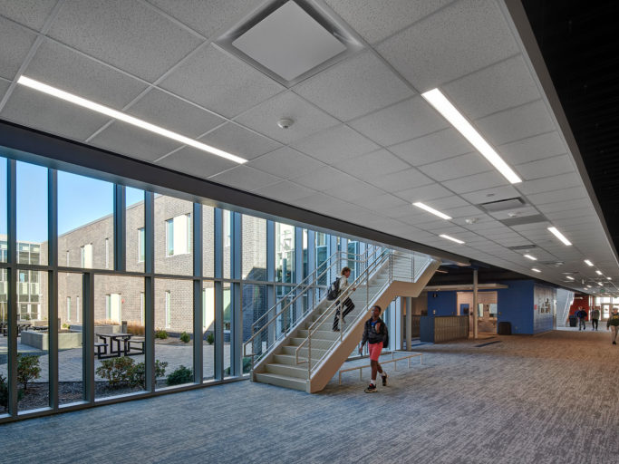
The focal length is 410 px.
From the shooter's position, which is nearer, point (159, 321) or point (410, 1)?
point (410, 1)

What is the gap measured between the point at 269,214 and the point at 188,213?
2.48 meters

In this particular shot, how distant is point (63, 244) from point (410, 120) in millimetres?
5617

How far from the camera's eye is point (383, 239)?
9.35m

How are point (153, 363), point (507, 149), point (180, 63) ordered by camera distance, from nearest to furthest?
point (180, 63) < point (507, 149) < point (153, 363)

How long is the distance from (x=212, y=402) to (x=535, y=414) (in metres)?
4.90

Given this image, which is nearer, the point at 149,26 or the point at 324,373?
the point at 149,26

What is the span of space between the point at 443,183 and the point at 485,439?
3195 millimetres

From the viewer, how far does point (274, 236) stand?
10.1 metres

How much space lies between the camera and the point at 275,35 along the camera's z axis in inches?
103

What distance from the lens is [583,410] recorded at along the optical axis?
6.45m

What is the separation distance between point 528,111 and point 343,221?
15.6 feet

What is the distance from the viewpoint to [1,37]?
253 cm

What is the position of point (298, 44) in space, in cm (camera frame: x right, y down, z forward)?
(-7, -121, 268)

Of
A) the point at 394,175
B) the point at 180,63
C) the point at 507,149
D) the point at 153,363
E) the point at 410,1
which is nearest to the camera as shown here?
the point at 410,1

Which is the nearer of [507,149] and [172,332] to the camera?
[507,149]

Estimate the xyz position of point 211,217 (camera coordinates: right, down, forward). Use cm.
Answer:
(-207, -32, 870)

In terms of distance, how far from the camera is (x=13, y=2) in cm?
225

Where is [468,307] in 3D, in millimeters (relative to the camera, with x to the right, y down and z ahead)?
(9295, 4446, 24650)

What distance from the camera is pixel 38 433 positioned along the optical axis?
16.7 feet

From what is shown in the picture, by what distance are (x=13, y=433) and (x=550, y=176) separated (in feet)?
24.2

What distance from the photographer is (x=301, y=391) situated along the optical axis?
7.46 metres

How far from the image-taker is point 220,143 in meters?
4.23
